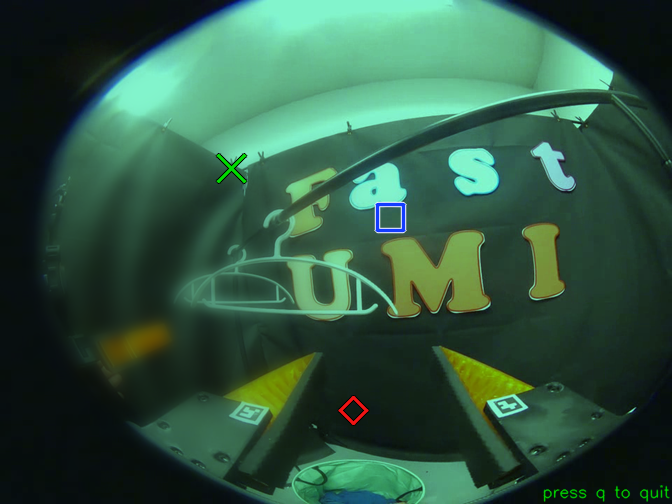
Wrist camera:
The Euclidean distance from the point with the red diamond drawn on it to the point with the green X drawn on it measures 166.4cm.
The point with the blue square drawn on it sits 83.5cm from the camera.
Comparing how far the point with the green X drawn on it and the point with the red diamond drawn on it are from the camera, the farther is the point with the green X drawn on it.
